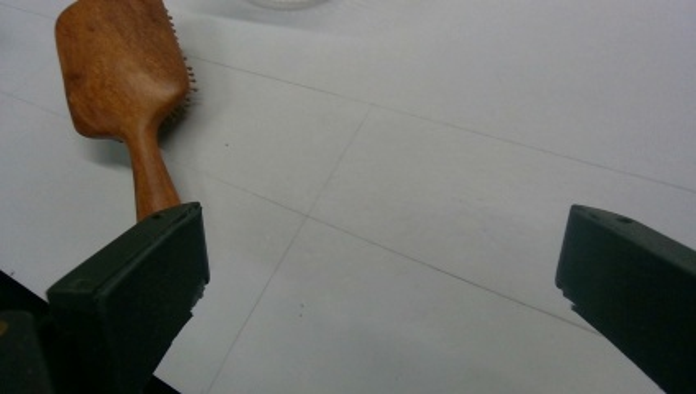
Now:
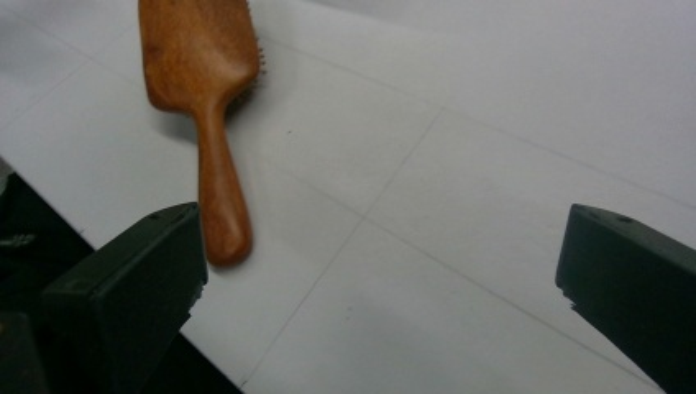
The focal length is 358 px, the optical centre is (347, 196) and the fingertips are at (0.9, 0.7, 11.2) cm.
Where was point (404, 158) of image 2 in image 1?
[341, 155]
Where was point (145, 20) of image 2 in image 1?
[63, 49]
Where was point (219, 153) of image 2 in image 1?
[154, 172]
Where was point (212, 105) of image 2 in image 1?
[143, 126]
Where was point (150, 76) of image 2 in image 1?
[74, 104]
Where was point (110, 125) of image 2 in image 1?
[37, 160]
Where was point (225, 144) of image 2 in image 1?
[160, 163]
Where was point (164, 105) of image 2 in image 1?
[93, 132]
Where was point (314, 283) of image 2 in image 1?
[265, 286]
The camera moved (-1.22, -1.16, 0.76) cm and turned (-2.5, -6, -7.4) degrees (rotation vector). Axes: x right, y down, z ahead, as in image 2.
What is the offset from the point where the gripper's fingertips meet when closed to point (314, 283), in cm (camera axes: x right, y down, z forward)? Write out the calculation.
Match in image 1: (265, 286)
Lens distortion: small
With the camera's turn undone = (265, 286) rotated by (2.5, 6, 7.4) degrees = (295, 259)
Parallax in y = 259 − 283 = -24 px
Pixels from centre = 259 − 196 = 63 px
Depth = (focal length × move down − pixels from centre × move ahead) / parallax = (358 × (-1.16) − 63 × 0.76) / (-24) = (-415.28 − 47.88) / (-24) = -463.16 / (-24) = 19.3 cm
Right of the camera = (x − centre x) × depth / focal length = (314 − 347) × 19.3 / 358 = -1.8 cm
Down from the camera = (y − centre y) × depth / focal length = (283 − 196) × 19.3 / 358 = 4.7 cm
Offset = (right, down, depth) − fingertips = (-1.8, 4.7, 19.3) − (0.9, 0.7, 11.2) = (-2.7, 4.0, 8.1) cm
Would closing now pinch that exact spot? no
